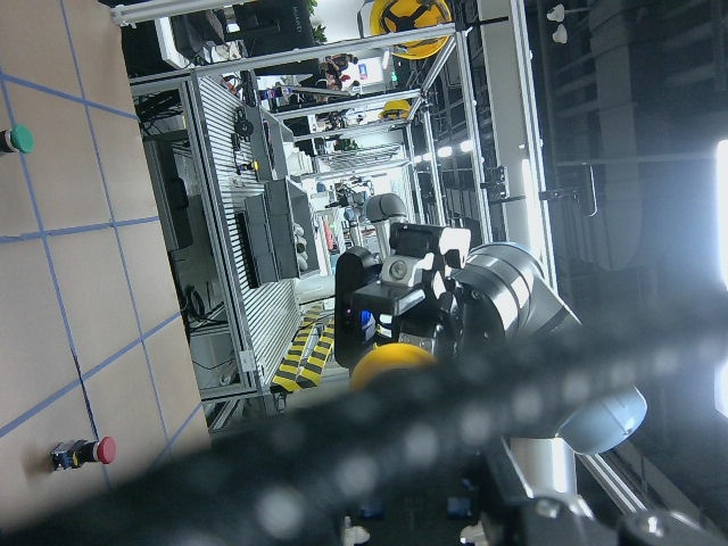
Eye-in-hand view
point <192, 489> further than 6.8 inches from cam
No.
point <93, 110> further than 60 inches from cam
No.
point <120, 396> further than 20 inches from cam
Yes.
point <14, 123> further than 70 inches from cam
No.
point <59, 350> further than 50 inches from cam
No.
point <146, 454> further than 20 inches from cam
Yes.
